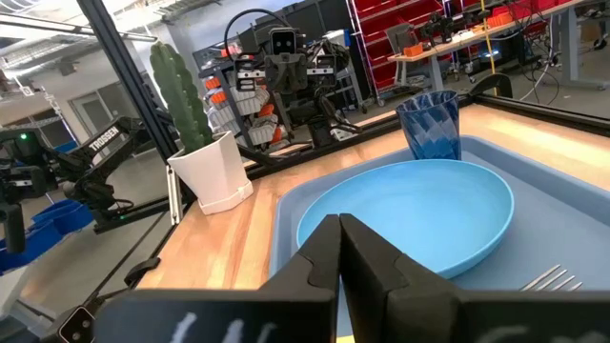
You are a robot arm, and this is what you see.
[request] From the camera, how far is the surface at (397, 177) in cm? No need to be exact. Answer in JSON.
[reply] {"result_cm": 46}
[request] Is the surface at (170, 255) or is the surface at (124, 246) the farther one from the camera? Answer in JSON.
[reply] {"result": "surface at (124, 246)"}
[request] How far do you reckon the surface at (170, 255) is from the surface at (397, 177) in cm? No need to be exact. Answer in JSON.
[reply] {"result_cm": 41}
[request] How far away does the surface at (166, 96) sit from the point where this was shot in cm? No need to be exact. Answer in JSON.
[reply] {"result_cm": 60}
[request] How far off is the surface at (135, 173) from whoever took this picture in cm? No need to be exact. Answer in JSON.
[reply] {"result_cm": 332}
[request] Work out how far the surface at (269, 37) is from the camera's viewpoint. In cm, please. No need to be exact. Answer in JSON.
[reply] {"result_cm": 59}
